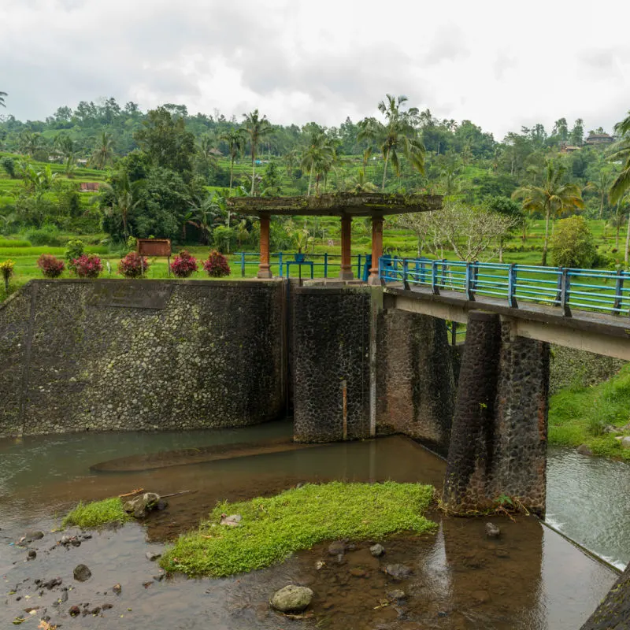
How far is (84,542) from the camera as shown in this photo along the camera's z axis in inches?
424

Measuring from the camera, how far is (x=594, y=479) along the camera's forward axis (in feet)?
48.8

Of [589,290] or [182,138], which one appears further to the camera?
[182,138]

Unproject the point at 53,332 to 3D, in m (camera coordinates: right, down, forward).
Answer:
(-8.34, 0.57, 17.55)

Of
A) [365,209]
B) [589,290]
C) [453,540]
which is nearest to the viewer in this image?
[453,540]

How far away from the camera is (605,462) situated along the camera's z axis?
53.1 ft

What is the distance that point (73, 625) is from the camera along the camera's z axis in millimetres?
8328

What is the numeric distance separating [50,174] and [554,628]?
4547cm

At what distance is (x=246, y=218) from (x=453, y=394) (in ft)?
68.2

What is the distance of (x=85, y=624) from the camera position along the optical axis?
8344 millimetres

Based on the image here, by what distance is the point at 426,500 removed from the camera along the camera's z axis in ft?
39.8

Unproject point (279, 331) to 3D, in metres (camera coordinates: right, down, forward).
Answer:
(-1.16, 0.56, 18.25)

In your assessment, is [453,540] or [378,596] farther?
[453,540]

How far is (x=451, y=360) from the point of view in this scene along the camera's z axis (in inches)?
729

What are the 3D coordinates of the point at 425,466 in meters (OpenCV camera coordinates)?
(2.93, 4.01, 14.53)

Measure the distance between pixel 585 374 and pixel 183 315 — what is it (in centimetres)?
1626

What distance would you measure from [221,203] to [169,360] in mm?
18485

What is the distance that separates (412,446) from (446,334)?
3802 millimetres

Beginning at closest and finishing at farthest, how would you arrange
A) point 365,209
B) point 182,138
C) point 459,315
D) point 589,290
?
point 459,315 → point 365,209 → point 589,290 → point 182,138

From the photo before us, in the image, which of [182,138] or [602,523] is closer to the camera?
[602,523]

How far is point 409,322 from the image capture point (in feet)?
54.1

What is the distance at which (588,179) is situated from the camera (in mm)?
76062

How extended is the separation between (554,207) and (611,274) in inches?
1255
